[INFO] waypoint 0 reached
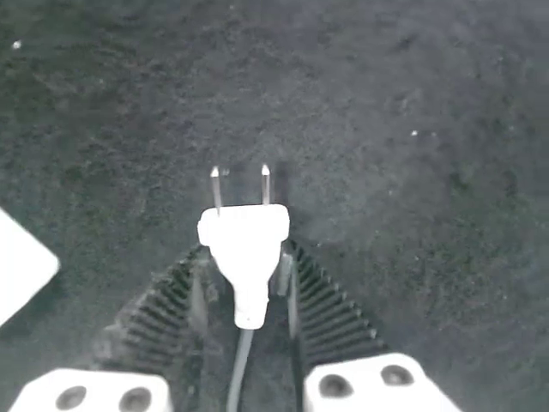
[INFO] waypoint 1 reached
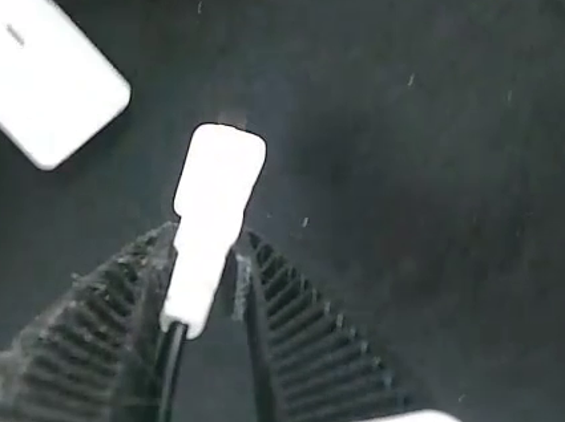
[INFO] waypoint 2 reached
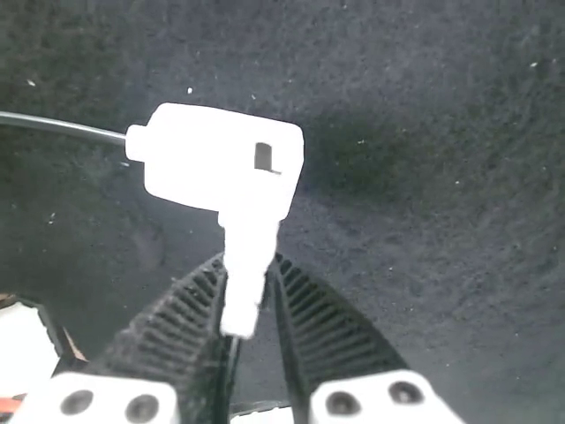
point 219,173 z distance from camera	0.12 m
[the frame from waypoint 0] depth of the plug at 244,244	0.11 m
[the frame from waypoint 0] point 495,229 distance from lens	0.12 m
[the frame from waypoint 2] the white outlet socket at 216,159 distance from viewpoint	0.12 m
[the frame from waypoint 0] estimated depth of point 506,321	0.13 m
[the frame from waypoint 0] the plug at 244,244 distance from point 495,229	0.08 m
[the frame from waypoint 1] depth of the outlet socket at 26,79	0.15 m
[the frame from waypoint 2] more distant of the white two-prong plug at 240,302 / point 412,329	Point 412,329
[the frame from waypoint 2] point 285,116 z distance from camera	0.13 m
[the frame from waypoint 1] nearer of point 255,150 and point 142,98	Point 255,150
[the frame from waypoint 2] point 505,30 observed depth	0.11 m
